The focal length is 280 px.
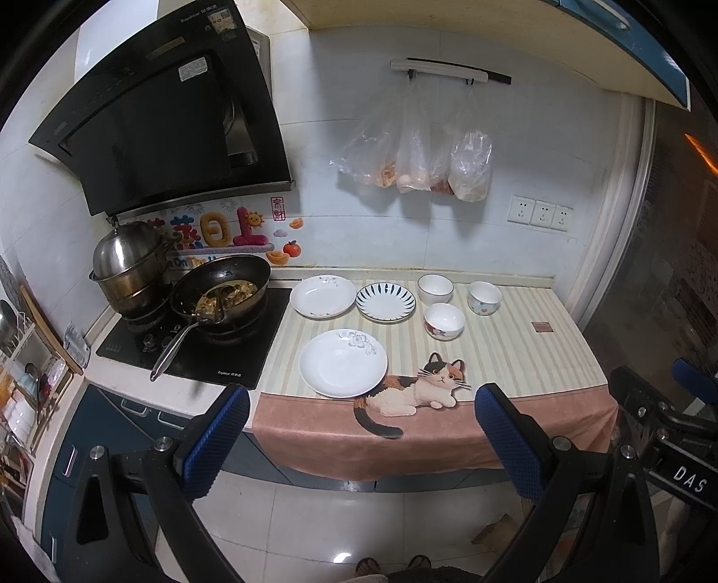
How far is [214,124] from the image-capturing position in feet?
1.360

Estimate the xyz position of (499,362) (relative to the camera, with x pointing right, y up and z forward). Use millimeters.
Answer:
(363, -157, 641)

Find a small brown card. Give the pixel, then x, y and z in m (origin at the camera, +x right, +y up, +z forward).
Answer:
(542, 326), at (0.580, -0.077, 0.737)

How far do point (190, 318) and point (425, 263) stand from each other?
28.62 inches

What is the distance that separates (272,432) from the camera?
0.515 meters

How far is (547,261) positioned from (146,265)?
137.5 centimetres

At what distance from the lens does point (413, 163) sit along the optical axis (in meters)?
0.596

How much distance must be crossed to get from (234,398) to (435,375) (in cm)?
58.4

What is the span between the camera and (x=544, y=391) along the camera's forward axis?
1.818ft

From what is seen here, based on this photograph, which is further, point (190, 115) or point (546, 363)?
point (546, 363)

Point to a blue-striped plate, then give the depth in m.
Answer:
(385, 302), 0.842 m

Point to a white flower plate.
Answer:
(343, 363)

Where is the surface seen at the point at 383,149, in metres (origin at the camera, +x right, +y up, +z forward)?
(0.055, 0.376, 0.596)

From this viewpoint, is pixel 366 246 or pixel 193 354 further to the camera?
pixel 366 246

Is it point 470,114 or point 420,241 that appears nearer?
point 470,114

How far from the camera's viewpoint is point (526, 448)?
70mm

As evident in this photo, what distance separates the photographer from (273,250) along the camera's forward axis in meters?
0.892

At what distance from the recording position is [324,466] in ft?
1.905

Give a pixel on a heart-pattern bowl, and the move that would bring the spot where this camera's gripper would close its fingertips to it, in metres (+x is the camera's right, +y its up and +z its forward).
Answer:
[484,297], offset (0.392, 0.051, 0.675)

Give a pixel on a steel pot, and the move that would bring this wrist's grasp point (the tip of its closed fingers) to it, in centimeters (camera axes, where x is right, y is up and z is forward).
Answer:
(128, 269), offset (-70.6, 13.6, 47.6)

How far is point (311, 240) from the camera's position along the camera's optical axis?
0.863m

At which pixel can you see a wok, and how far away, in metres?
(222, 292), 0.745 metres

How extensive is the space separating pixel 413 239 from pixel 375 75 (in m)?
0.513
